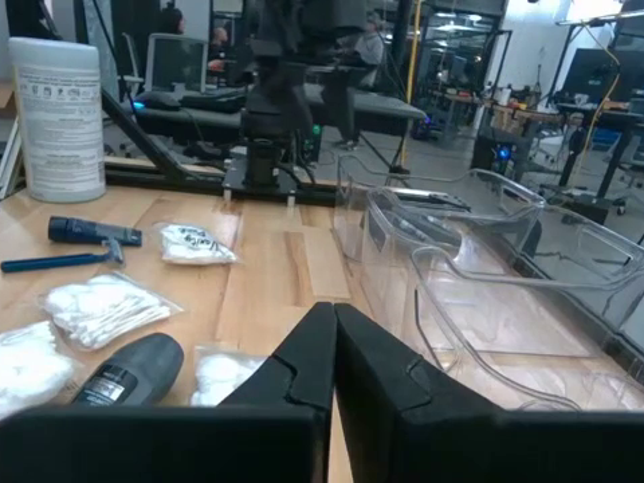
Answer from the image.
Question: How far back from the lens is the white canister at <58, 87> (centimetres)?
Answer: Around 55.7 cm

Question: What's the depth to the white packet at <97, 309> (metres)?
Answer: Around 0.362 m

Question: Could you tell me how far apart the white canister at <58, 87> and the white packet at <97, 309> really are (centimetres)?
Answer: Around 35.2 cm

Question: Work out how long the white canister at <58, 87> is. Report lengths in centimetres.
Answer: Around 21.1 cm

